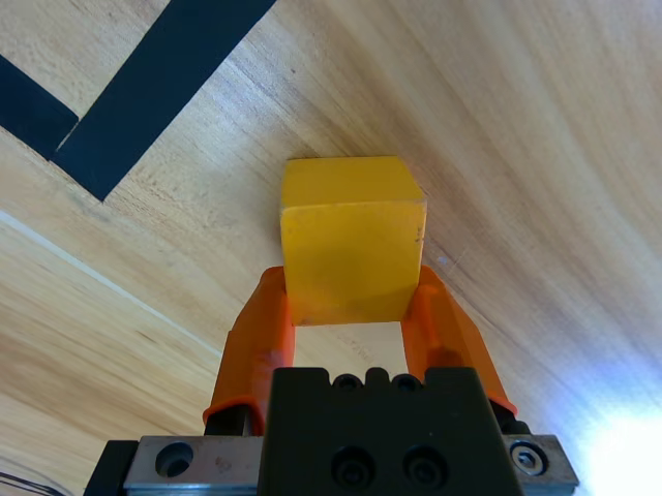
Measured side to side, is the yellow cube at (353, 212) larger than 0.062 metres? no
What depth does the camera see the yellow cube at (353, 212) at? about 0.108 metres
